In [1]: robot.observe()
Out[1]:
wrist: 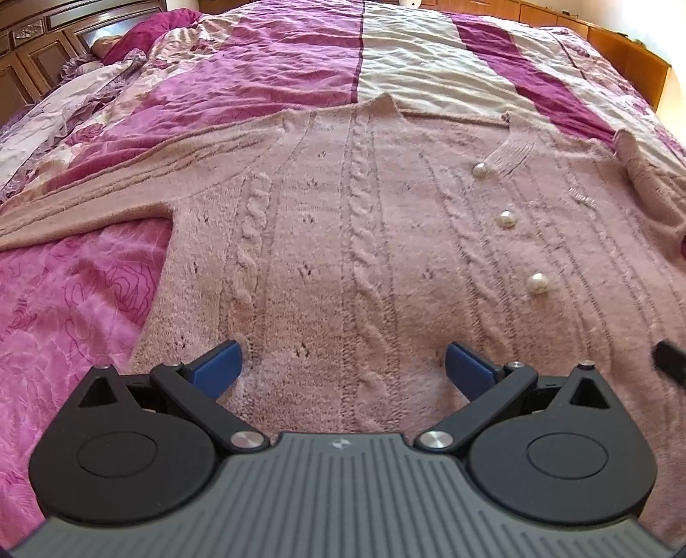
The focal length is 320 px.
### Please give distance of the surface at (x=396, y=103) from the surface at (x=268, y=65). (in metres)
roughly 0.342 metres

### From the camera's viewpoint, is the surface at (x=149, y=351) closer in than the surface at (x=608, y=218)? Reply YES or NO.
YES

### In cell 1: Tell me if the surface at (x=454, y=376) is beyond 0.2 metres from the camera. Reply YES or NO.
NO

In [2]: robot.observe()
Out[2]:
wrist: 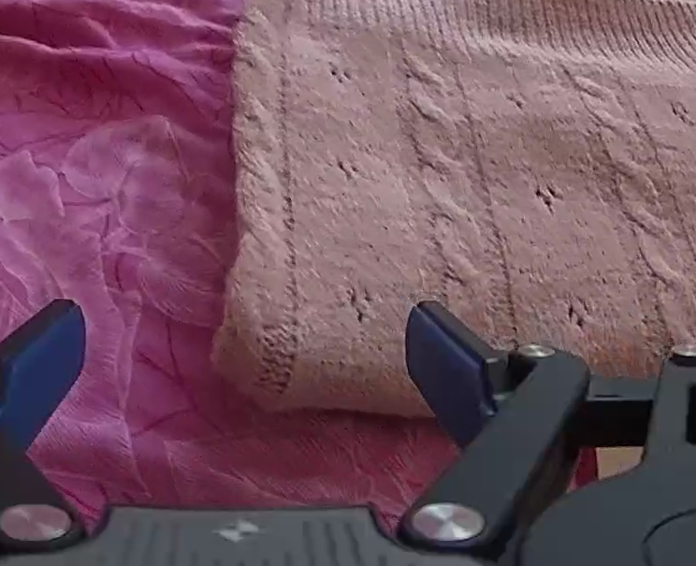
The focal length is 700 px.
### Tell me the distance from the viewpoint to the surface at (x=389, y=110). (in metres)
roughly 0.262 metres

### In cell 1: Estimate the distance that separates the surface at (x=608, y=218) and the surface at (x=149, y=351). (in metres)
roughly 0.379 metres

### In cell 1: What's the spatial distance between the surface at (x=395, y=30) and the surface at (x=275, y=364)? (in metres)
roughly 0.933 metres

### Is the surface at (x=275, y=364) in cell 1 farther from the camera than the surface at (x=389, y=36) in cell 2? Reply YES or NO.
NO

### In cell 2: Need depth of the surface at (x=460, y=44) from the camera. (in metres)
roughly 0.293 metres

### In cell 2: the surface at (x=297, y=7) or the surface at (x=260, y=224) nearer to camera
the surface at (x=260, y=224)

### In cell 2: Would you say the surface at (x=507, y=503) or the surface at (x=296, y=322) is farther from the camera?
the surface at (x=296, y=322)

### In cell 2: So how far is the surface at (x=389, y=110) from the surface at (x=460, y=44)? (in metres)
roughly 0.060 metres

